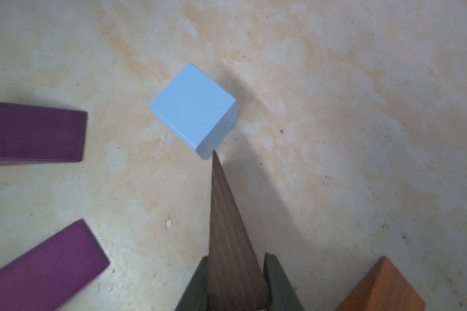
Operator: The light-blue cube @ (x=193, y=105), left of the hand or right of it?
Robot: left
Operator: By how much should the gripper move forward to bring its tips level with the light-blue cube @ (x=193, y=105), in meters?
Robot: 0.027
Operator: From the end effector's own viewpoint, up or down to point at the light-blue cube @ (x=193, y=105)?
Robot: up
